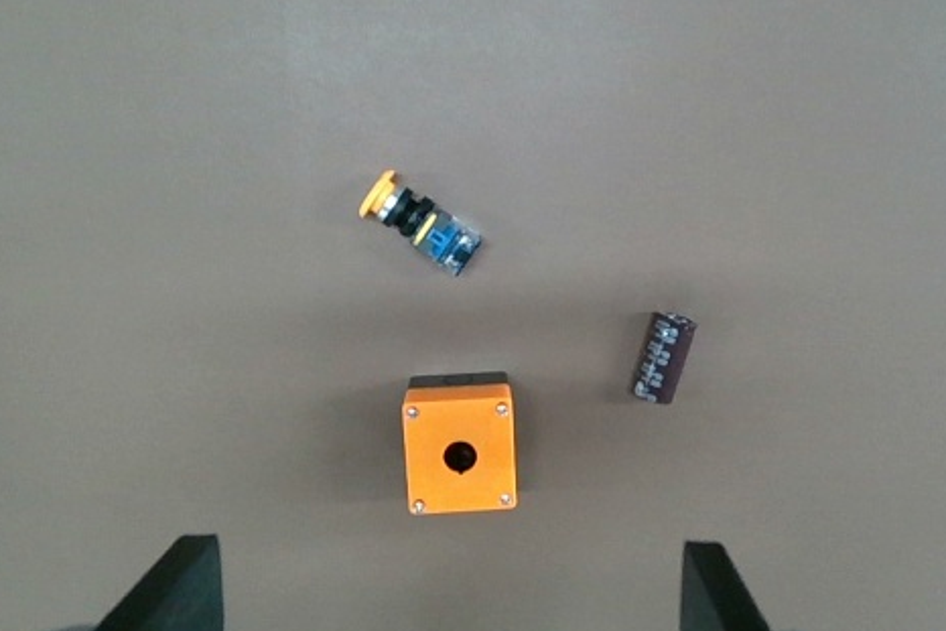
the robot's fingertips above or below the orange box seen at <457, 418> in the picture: below
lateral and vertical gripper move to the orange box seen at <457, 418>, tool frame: left by 20 mm / down by 75 mm
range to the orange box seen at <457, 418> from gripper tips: 353 mm
